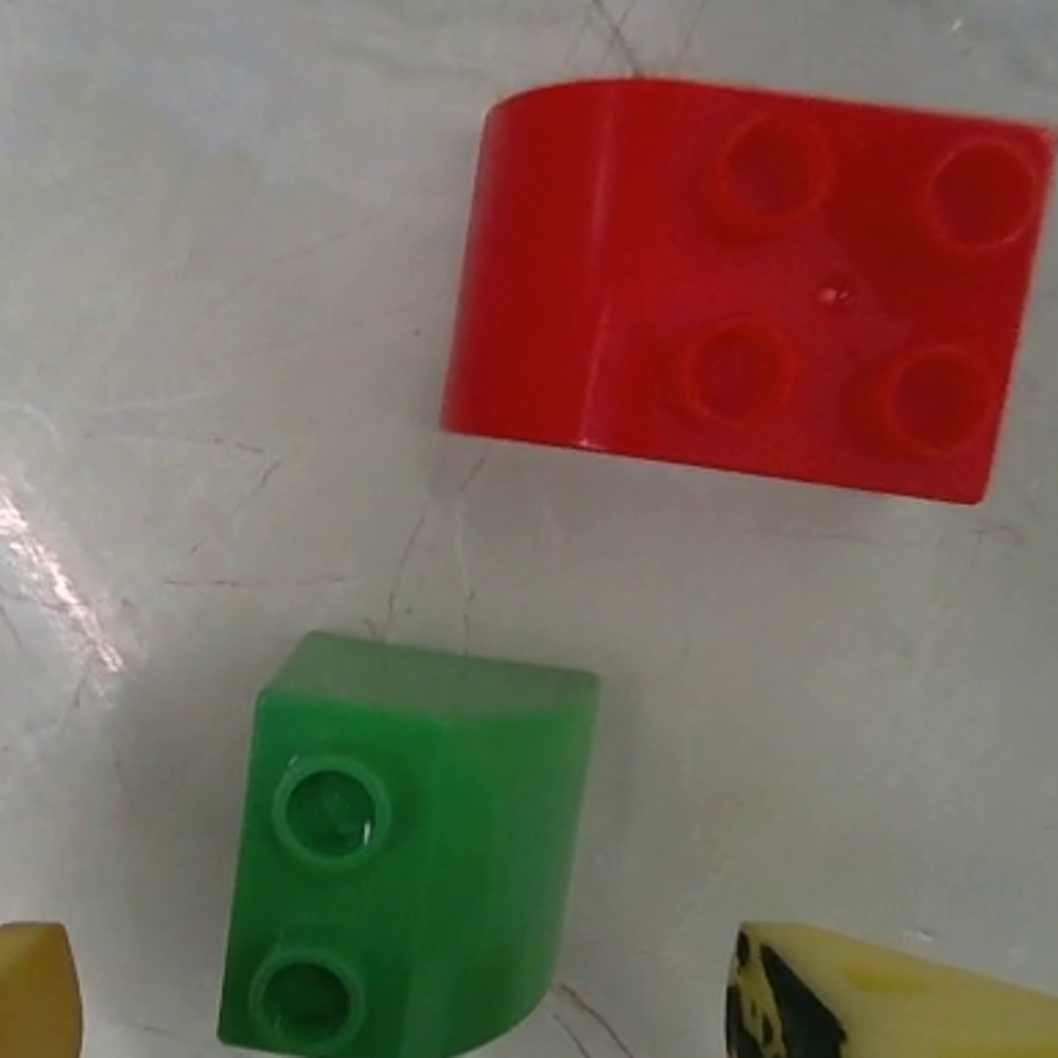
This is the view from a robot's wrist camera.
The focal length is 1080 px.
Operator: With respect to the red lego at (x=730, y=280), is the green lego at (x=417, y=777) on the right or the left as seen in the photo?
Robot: left
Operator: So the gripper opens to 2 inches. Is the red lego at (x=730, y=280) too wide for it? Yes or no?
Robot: no
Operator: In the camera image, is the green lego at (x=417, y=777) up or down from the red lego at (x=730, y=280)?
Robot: down
